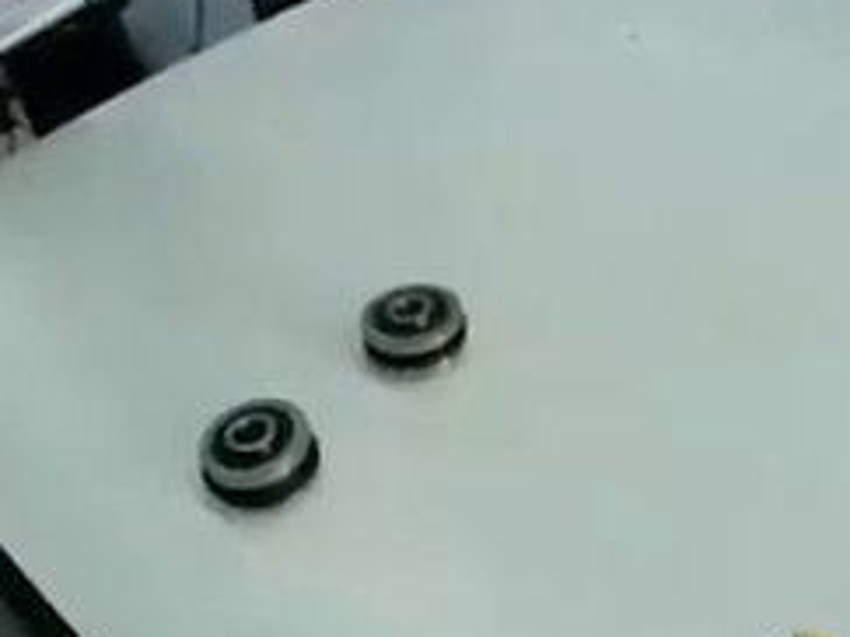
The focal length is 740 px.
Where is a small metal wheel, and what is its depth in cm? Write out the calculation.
Position in the image: (260, 449)
Edge pixels: (205, 482), (308, 430)
Size in pixels = sqrt((308 - 205)^2 + (482 - 430)^2) = 115 px
Real size: about 4.2 cm
Distance = focal length * real size / size in pixels = 740 * 4.2 / 115 = 27.0 cm
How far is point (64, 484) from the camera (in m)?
0.287
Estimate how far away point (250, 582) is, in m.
0.231
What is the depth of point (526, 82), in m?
0.533
